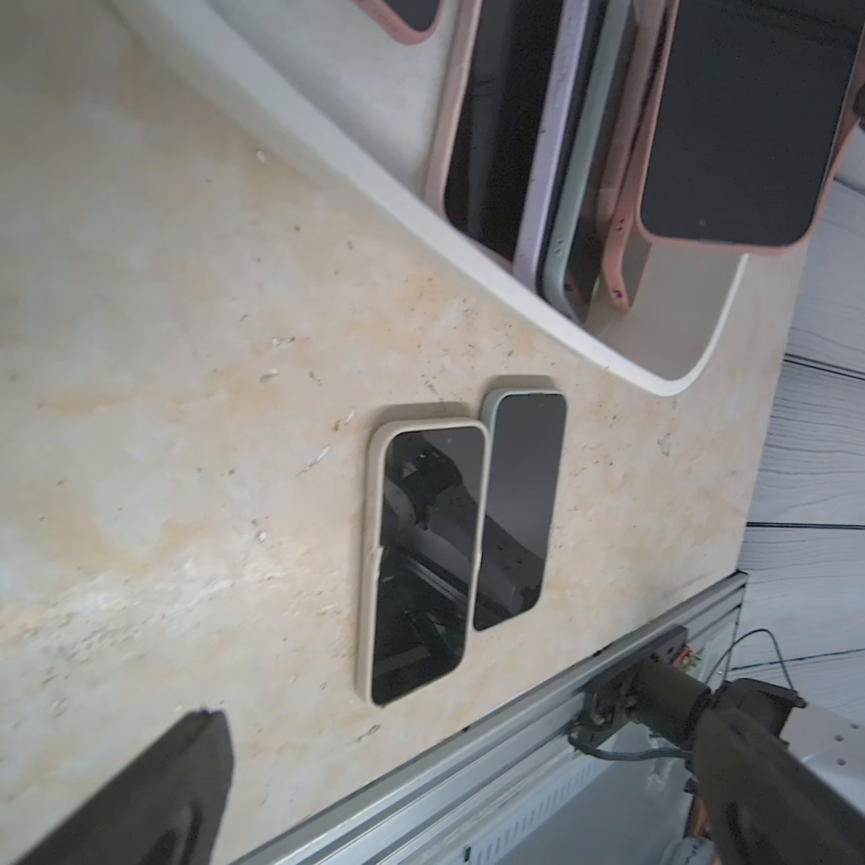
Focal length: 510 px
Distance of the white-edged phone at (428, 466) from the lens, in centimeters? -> 26.5 centimeters
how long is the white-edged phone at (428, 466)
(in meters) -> 0.147 meters
